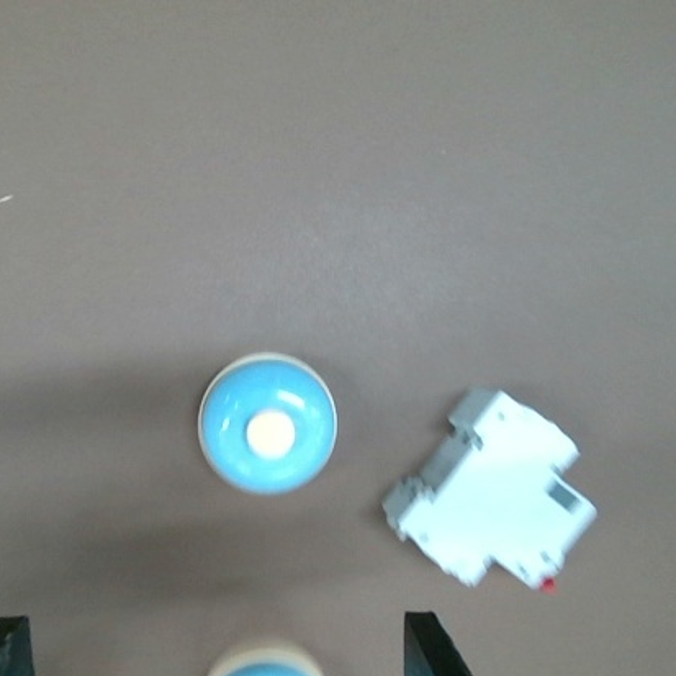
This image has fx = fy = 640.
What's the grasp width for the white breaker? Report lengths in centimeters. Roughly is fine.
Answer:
7
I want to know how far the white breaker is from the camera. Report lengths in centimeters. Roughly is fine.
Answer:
27
